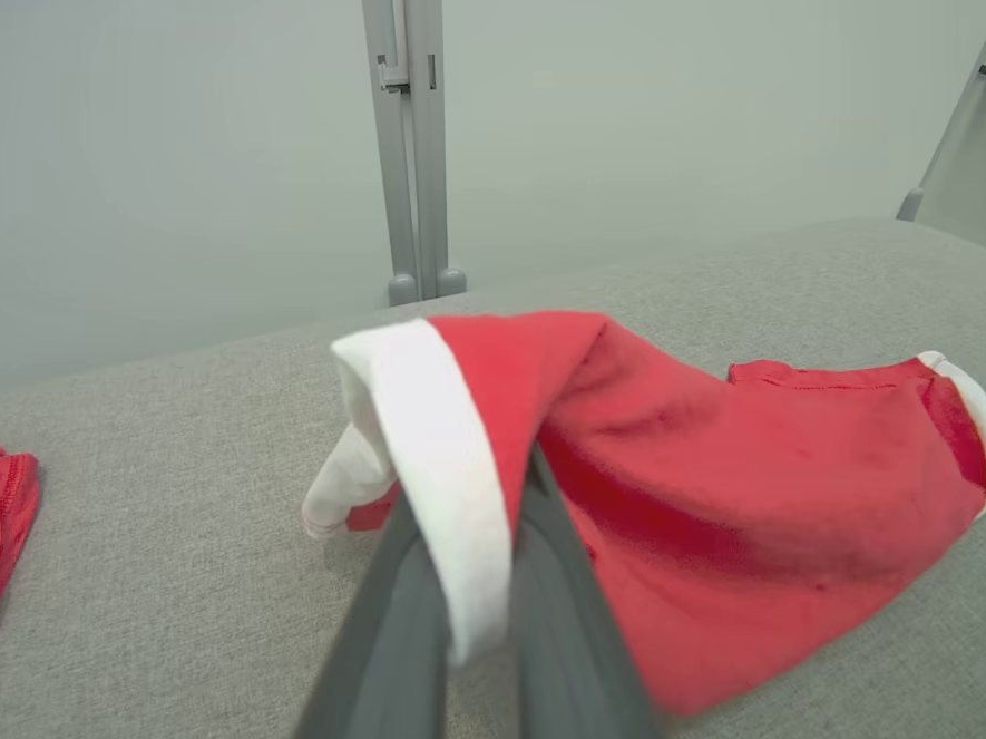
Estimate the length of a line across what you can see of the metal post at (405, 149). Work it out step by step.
Real size ≈ 7.8 cm
Edges: (379, 152), (444, 147)
Size in the image = √((444 - 379)² + (152 - 147)²) = 65 px
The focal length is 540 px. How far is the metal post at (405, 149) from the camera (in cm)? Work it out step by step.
Distance = focal length × real size / size in the image = 540 × 7.8 / 65 = 64.8 cm
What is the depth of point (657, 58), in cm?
67.1
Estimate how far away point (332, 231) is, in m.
0.672
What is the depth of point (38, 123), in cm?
50.8
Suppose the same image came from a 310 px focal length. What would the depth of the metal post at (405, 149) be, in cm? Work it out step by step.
Distance = focal length × real size / size in the image = 310 × 7.8 / 65 = 37.2 cm
